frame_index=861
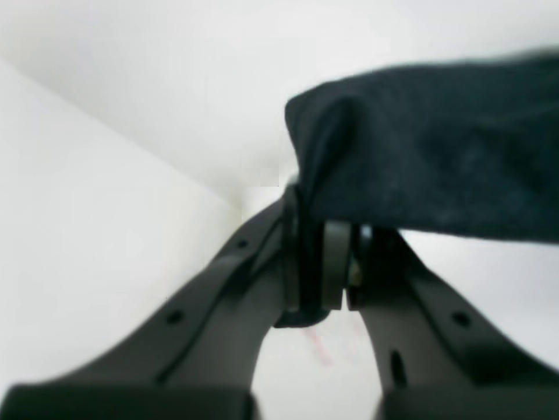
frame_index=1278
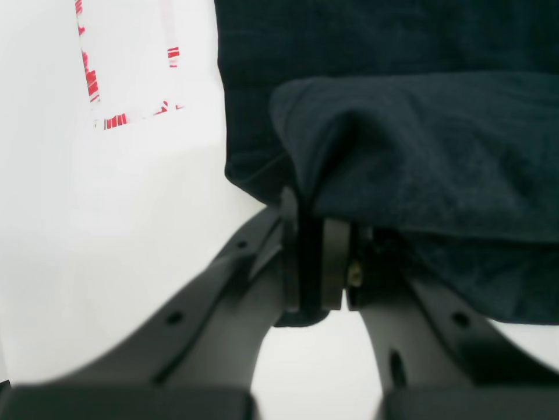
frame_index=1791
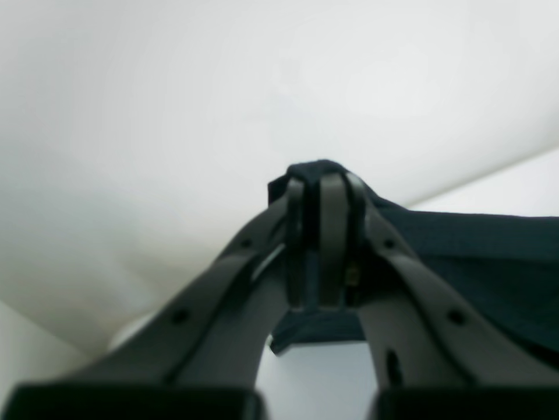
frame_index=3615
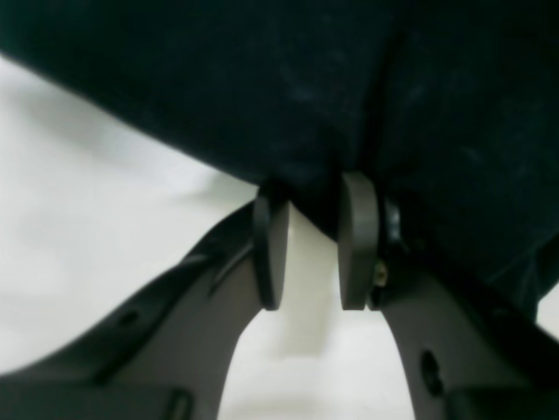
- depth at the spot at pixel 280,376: 5.3 inches
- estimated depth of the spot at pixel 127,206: 4.8 inches
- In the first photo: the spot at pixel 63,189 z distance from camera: 21.4 inches
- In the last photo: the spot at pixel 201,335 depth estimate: 2.8 inches
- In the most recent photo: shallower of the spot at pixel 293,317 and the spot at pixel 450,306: the spot at pixel 450,306
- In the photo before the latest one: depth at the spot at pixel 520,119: 21.9 inches
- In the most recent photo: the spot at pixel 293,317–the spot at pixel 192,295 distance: 2.8 inches
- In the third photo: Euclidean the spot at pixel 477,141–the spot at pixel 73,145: 26.3 inches
